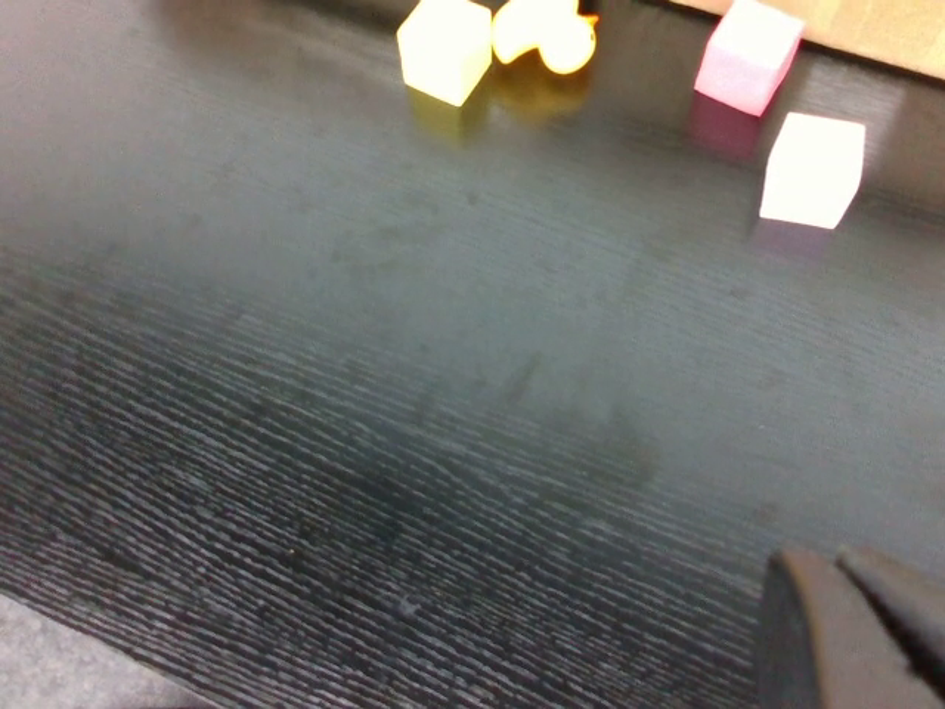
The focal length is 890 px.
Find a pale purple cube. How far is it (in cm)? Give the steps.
Location: (811, 169)
Opposite edges: (804, 225), (822, 118)
Span in the image = √((822 − 804)² + (225 − 118)²) = 109 px
Real span ≈ 5.2 cm
Depth = focal length × real span / span in the image = 890 × 5.2 / 109 = 42.5 cm
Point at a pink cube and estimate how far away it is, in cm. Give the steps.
Location: (749, 55)
Opposite edges: (708, 38), (785, 72)
Span in the image = √((785 − 708)² + (72 − 38)²) = 84 px
Real span ≈ 4.4 cm
Depth = focal length × real span / span in the image = 890 × 4.4 / 84 = 46.6 cm
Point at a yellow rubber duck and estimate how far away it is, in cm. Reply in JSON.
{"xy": [545, 30], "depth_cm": 48.9}
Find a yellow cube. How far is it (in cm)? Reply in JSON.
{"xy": [445, 49], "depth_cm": 47.0}
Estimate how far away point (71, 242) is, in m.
0.453
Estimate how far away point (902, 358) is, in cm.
42.4
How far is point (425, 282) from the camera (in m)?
0.443
